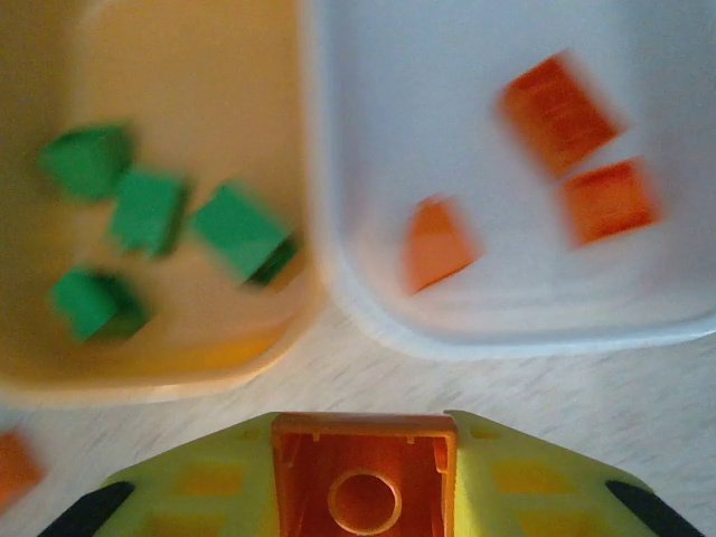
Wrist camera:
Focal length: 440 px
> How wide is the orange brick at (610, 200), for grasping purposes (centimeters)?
4.1 centimetres, roughly.
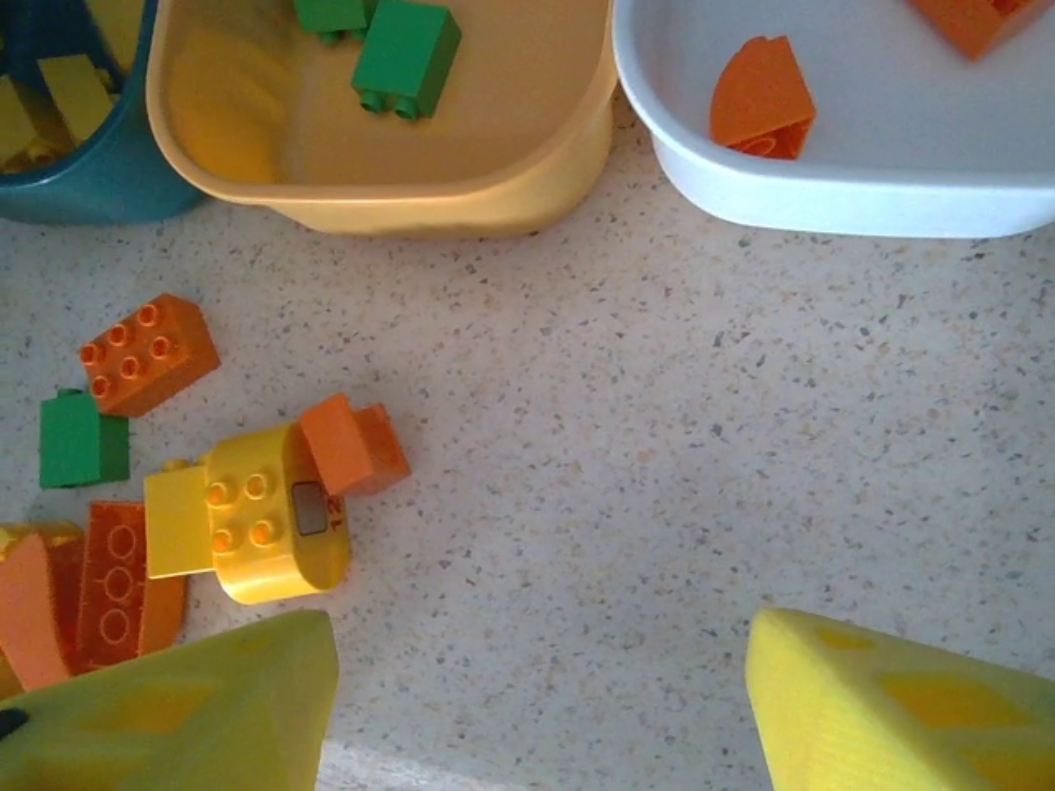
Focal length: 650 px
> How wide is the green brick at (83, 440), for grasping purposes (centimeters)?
3.6 centimetres, roughly.
